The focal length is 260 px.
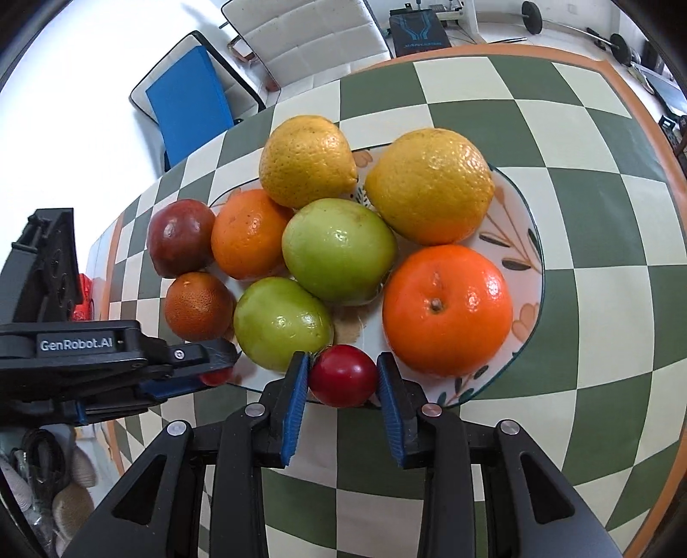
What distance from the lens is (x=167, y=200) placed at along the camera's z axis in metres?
0.307

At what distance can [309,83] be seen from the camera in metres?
0.669

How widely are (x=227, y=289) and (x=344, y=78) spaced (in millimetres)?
243

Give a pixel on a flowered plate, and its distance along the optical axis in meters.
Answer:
(521, 240), 0.115 meters

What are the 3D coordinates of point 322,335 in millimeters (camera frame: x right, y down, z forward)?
(-10, 22, 135)

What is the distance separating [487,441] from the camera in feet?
0.201

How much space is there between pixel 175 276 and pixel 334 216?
13.7cm

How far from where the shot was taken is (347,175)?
0.439ft

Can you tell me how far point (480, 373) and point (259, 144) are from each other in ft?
0.919

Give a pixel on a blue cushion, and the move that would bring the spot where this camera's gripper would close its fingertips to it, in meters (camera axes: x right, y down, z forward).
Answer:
[188,107], offset (-0.499, -0.638, 0.471)

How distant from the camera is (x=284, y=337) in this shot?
0.130m

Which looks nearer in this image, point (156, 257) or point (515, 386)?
point (515, 386)

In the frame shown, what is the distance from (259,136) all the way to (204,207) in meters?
0.127

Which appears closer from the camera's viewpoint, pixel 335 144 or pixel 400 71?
pixel 335 144

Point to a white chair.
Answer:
(309,38)

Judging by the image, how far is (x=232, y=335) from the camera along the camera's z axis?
0.197 m

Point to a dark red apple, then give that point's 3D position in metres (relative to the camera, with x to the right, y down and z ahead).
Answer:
(180, 238), at (-0.113, -0.037, 0.159)

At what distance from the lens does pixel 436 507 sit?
38 mm

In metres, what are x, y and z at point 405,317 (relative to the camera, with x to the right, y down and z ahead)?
(0.027, 0.011, 0.107)

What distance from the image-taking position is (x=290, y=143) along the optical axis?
0.122 m

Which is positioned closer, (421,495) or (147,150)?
(421,495)
